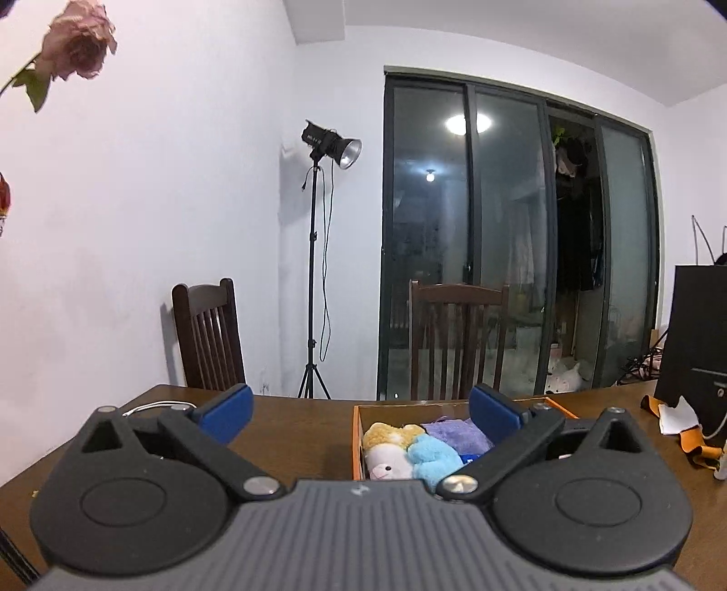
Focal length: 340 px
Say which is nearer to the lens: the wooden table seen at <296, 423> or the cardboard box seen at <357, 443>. The cardboard box is nearer.
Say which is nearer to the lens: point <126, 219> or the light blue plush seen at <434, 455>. The light blue plush seen at <434, 455> is nearer.
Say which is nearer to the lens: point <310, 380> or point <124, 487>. Point <124, 487> is nearer.
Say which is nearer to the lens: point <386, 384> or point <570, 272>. Point <386, 384> is nearer.
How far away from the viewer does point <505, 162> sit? 2.00 m.
